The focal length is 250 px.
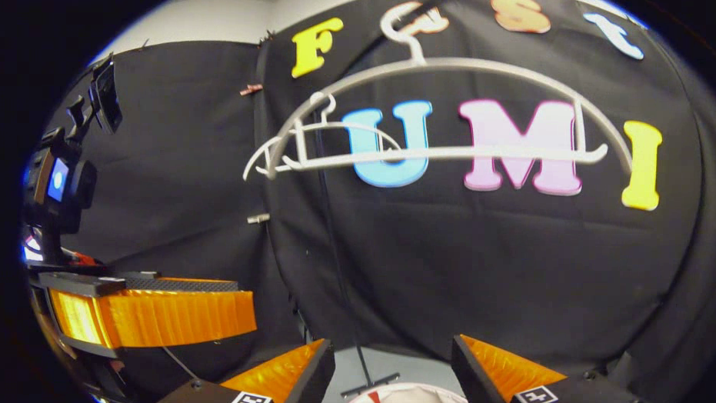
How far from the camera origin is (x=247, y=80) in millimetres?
970

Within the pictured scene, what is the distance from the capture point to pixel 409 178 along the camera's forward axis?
760mm

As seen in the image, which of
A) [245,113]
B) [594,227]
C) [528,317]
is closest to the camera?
[594,227]

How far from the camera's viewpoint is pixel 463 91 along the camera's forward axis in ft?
2.049

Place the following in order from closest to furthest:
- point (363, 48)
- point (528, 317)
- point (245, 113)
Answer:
point (528, 317) → point (363, 48) → point (245, 113)

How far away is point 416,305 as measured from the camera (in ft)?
2.666

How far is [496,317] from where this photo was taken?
2.116 feet

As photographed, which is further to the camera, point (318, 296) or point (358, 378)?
point (318, 296)

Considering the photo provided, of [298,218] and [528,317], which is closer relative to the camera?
[528,317]

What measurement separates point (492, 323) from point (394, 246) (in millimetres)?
477

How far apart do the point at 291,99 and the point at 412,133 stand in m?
0.552

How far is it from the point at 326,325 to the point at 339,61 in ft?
4.512

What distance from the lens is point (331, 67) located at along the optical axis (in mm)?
819

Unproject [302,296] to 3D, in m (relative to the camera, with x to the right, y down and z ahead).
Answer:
(-0.295, 0.535, 1.143)

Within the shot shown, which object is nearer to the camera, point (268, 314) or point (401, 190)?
point (401, 190)

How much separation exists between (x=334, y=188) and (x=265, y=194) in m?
0.380

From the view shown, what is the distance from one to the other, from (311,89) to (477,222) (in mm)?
819

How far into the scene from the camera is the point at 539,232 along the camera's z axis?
560 mm

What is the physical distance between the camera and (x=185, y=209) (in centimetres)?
80.8

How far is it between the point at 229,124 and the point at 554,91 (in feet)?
3.945

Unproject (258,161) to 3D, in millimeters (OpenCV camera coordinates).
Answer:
(-455, -217, 1042)

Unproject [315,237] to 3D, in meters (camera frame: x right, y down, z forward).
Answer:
(-0.181, 0.168, 1.020)

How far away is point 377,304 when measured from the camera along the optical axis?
908mm
